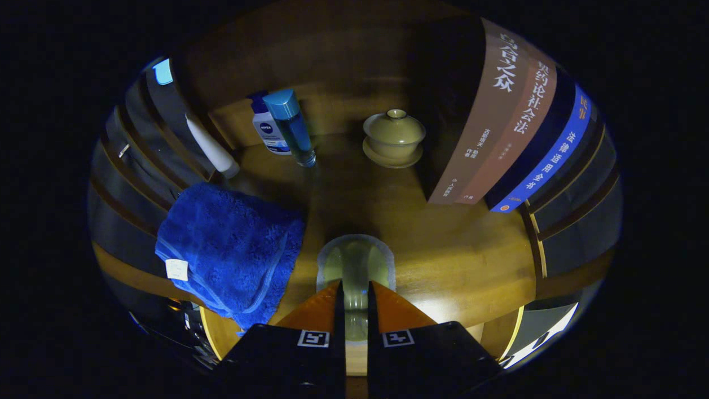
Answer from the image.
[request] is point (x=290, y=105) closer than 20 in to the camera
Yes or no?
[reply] yes
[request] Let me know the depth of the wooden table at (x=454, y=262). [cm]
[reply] approximately 17.8 cm
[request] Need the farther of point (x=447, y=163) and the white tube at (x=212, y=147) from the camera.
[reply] the white tube at (x=212, y=147)
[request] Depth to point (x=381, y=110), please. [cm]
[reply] approximately 26.2 cm
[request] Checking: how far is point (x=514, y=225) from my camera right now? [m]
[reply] approximately 0.189 m
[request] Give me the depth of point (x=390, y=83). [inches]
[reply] approximately 8.3 in
